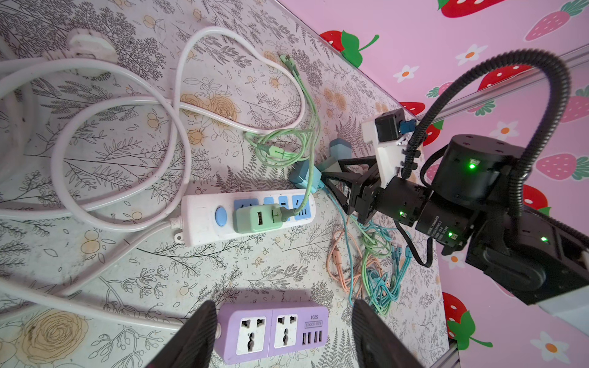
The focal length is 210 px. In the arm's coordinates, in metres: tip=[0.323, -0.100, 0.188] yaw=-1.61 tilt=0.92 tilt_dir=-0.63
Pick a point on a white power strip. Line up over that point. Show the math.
White power strip: at (207, 210)
Going straight down, the gripper lands at: (194, 273)
Error right in the image ≈ -0.001 m
Error up in the image ≈ 0.063 m
Image right, in the arm's axes = (cos(yaw), sin(yaw)) = (cos(-1.61), sin(-1.61)) = (-0.039, -0.999)
Image up, in the arm's axes = (-sin(yaw), cos(yaw)) = (0.999, -0.039)
Move = error right * image right + error up * image up = -0.001 * (-0.039, -0.999) + 0.063 * (0.999, -0.039) = (0.063, -0.001) m
Target = tip + move = (0.323, -0.100) + (0.063, -0.001) = (0.386, -0.101) m
Length of the move = sqrt(0.063^2 + (-0.001)^2) = 0.063 m
Lined up already (within 0.02 m)? 0.063 >= 0.02, so no
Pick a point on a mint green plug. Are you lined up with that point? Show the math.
Mint green plug: at (254, 217)
Going straight down, the gripper lands at: (194, 273)
Error right in the image ≈ 0.033 m
Error up in the image ≈ 0.052 m
Image right, in the arm's axes = (cos(yaw), sin(yaw)) = (cos(-1.61), sin(-1.61)) = (-0.039, -0.999)
Image up, in the arm's axes = (-sin(yaw), cos(yaw)) = (0.999, -0.039)
Move = error right * image right + error up * image up = 0.033 * (-0.039, -0.999) + 0.052 * (0.999, -0.039) = (0.051, -0.035) m
Target = tip + move = (0.323, -0.100) + (0.051, -0.035) = (0.374, -0.135) m
Length of the move = sqrt(0.051^2 + (-0.035)^2) = 0.062 m
Lined up (within 0.02 m)? 0.062 >= 0.02, so no
